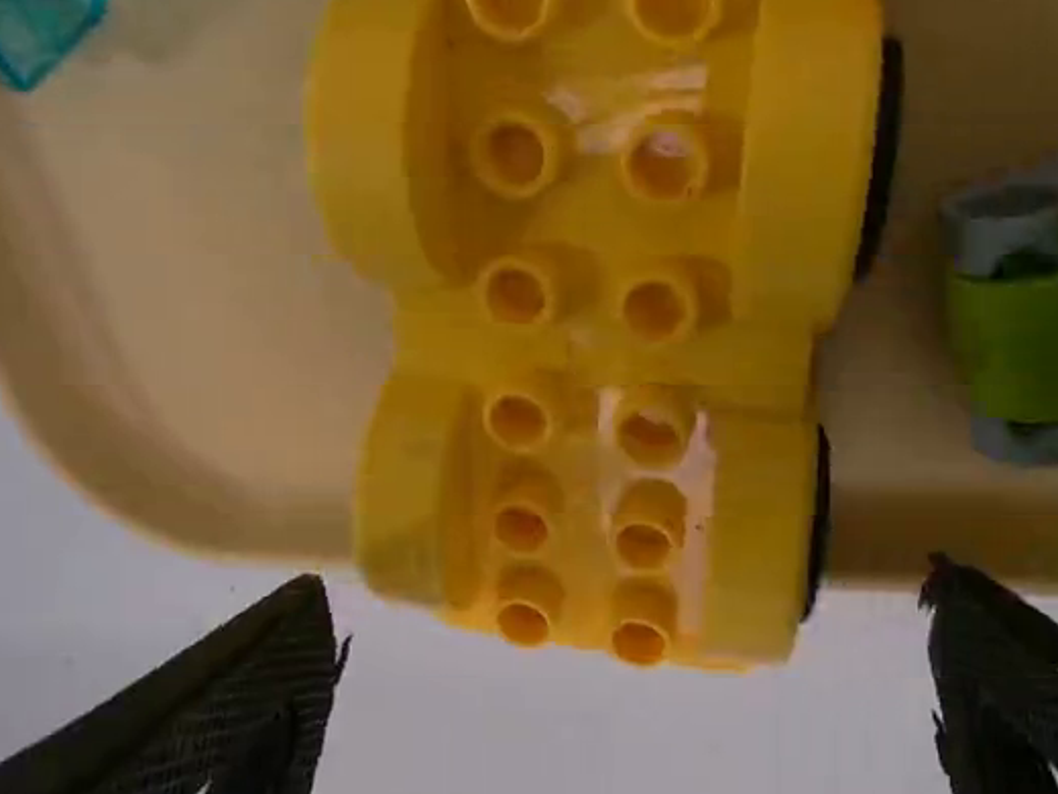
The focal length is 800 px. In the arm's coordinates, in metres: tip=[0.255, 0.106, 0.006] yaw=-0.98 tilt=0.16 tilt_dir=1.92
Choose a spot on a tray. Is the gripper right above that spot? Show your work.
Tray: at (171, 324)
Spot straight below the gripper: (634, 615)
Offset right in the image ≈ -0.085 m
Offset up in the image ≈ 0.017 m
Image right, in the arm's axes = (cos(yaw), sin(yaw)) = (cos(-0.98), sin(-0.98)) = (0.557, -0.830)
Image up, in the arm's axes = (-sin(yaw), cos(yaw)) = (0.830, 0.557)
Move = offset right * image right + offset up * image up = -0.085 * (0.557, -0.830) + 0.017 * (0.830, 0.557) = (-0.033, 0.080) m
Goal = tip + move = (0.255, 0.106) + (-0.033, 0.080) = (0.222, 0.186) m
Length of the move = sqrt((-0.033)^2 + 0.080^2) = 0.087 m
Lined up (within 0.02 m)? 0.087 >= 0.02, so no
